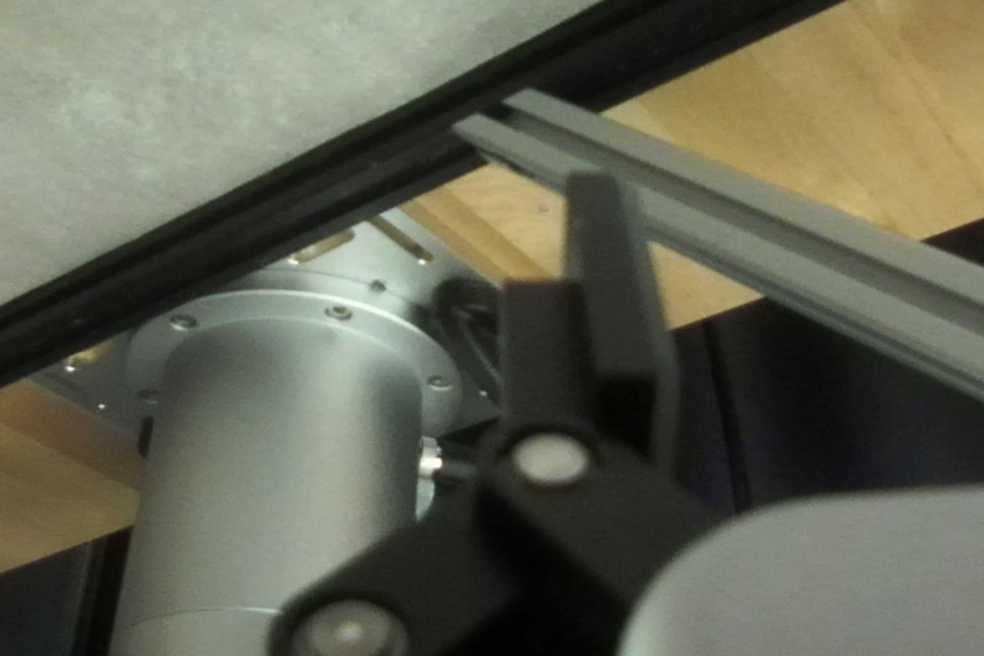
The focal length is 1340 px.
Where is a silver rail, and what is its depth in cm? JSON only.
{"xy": [870, 281], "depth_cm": 26.6}
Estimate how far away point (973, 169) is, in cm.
39.8
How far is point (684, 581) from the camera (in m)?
0.080
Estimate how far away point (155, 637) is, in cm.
40.3
